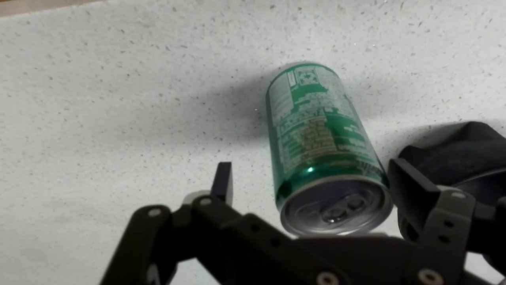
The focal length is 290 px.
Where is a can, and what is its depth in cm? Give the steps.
Location: (320, 122)
Opposite edges: (271, 153), (371, 143)
Span in the image = √((371 - 271)² + (153 - 143)²) = 100 px
Real span ≈ 5.2 cm
Distance = focal length × real span / span in the image = 290 × 5.2 / 100 = 15.1 cm
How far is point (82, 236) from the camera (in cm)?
35.1
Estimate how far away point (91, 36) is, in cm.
18.2
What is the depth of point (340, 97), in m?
0.170
